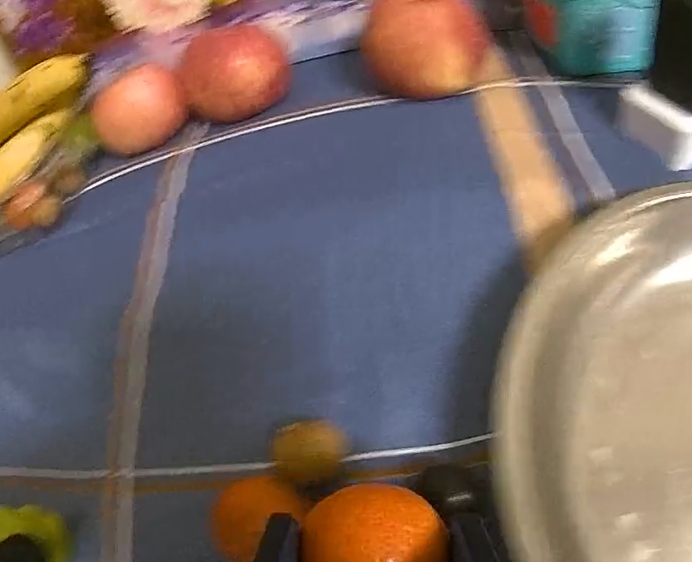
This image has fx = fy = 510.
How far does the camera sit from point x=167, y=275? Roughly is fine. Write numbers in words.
Twenty-seven centimetres.
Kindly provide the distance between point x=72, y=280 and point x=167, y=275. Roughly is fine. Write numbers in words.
Eight centimetres.
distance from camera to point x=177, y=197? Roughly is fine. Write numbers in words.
Thirty-one centimetres.
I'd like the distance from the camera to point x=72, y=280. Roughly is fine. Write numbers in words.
Thirty centimetres.
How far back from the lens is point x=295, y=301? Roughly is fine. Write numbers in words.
Twenty-four centimetres.
